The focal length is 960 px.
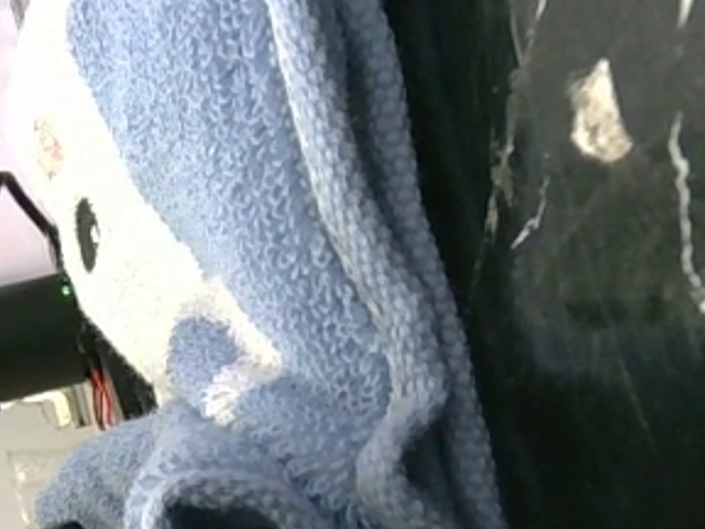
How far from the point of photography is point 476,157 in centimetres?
8.3

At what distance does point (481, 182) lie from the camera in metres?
0.082

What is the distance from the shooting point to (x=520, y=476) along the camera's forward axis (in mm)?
86

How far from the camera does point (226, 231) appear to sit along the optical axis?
0.326ft

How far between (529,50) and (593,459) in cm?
3.1

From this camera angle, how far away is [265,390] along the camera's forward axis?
97 millimetres

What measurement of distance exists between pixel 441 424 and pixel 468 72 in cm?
3.0

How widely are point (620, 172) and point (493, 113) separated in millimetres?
16

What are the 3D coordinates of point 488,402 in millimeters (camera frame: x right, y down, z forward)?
(12, 13, 89)

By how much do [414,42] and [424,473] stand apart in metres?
0.038

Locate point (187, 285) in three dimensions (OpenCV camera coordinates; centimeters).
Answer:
(-2.2, 0.3, 12.5)

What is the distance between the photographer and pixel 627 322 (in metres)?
0.067

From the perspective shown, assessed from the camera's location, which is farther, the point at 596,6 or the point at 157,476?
the point at 157,476

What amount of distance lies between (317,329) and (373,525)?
0.020m

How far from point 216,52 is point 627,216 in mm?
47

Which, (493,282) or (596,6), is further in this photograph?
(493,282)

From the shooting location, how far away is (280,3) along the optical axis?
0.285ft

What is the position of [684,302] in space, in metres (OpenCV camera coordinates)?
(0.020, 0.002, 0.061)

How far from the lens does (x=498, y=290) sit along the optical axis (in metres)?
0.083

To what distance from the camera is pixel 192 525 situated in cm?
8.8
